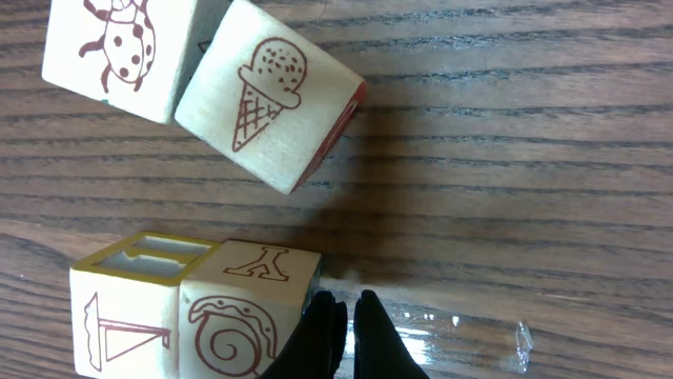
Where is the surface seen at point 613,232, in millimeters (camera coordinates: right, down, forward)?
(78, 12, 96)

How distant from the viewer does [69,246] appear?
11.6cm

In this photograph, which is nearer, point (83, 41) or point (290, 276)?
point (83, 41)

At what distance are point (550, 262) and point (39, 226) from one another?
16.6cm

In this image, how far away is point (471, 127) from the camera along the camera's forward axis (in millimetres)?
94

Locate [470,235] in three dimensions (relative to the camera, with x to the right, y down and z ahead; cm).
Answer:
(3.9, 1.3, 10.1)

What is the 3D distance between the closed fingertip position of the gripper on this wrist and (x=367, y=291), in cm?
1.2

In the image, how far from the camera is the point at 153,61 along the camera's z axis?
70 mm

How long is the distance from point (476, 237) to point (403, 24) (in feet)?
0.208

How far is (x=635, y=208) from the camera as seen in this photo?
94 mm

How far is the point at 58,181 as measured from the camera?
0.112 meters

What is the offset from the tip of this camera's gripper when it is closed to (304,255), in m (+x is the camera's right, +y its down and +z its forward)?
(-0.009, -0.014, 0.008)

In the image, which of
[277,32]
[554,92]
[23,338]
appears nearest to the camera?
[277,32]

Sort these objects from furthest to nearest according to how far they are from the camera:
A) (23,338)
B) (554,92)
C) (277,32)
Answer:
(23,338), (554,92), (277,32)

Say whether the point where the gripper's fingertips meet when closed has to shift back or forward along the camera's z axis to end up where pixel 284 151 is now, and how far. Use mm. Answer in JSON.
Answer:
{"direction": "back", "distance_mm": 24}

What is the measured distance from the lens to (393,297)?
10.7cm

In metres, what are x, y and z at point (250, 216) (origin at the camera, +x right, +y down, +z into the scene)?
(-0.027, 0.008, 0.107)

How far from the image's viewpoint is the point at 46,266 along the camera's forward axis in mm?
119

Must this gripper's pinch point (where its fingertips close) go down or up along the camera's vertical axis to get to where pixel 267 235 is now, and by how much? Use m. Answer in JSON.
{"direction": "up", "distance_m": 0.020}

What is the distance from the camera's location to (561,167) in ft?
0.308

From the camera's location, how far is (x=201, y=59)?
0.245ft

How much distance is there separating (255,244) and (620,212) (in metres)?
0.106

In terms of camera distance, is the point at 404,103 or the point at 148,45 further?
the point at 404,103

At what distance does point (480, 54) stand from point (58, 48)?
9.9cm

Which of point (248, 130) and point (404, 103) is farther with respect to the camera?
point (404, 103)

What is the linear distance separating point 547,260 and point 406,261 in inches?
1.61
